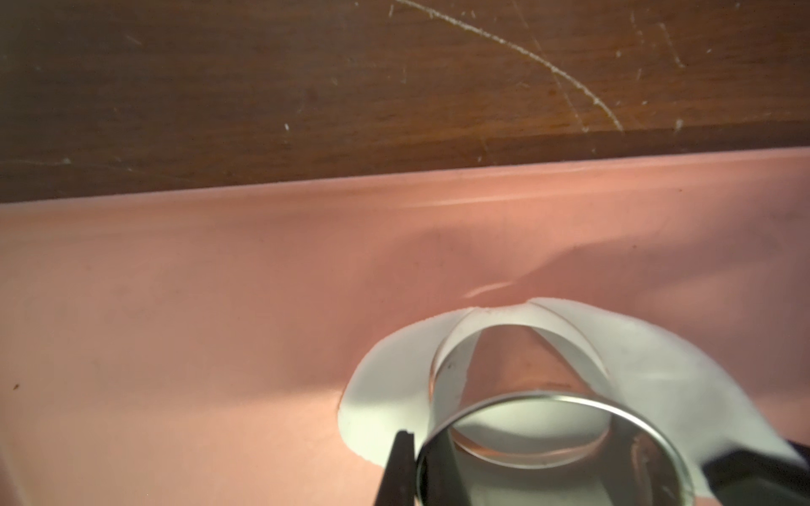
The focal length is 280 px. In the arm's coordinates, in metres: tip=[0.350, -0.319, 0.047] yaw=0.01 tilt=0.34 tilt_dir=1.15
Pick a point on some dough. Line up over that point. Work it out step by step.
Dough: pixel (385, 385)
Spot straight below the gripper: (397, 392)
Offset right in the picture ≈ -0.005 m
Offset up in the picture ≈ 0.003 m
Picture right, in the arm's axes = (cos(yaw), sin(yaw)) = (cos(0.01), sin(0.01)) = (1.000, 0.010)
Picture up, in the arm's axes = (-sin(yaw), cos(yaw)) = (-0.010, 1.000)
Move = offset right · picture right + offset up · picture up = -0.005 · (1.000, 0.010) + 0.003 · (-0.010, 1.000) = (-0.005, 0.003) m
Target = tip + move = (0.350, -0.319) + (-0.005, 0.003) = (0.345, -0.316) m
Distance to move = √((-0.005)² + 0.003²) = 0.006 m
Lined up already (within 0.02 m)? 0.006 < 0.02, so yes
